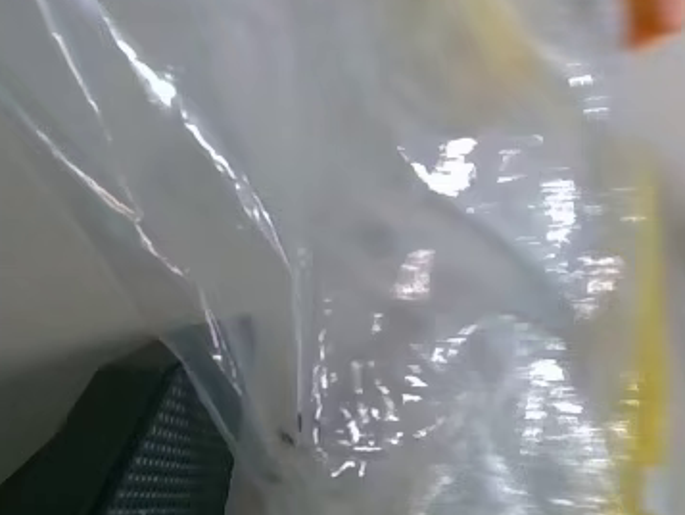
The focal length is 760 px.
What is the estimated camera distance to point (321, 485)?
0.294ft

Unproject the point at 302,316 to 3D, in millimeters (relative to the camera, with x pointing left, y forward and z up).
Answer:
(5, 95, -7)

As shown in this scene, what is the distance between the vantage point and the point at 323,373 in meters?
0.095

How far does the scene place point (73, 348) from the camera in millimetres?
81

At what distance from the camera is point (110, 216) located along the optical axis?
0.083 metres

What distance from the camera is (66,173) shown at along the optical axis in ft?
0.269

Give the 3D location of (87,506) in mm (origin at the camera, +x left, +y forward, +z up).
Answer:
(20, 62, -20)

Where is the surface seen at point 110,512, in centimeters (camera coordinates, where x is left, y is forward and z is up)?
(1.9, 6.3, -2.1)

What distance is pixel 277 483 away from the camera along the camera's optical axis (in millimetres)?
87

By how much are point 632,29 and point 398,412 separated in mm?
259

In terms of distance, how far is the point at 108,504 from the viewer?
0.207 feet

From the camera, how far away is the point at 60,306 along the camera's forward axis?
81mm

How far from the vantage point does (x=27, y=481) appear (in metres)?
0.065
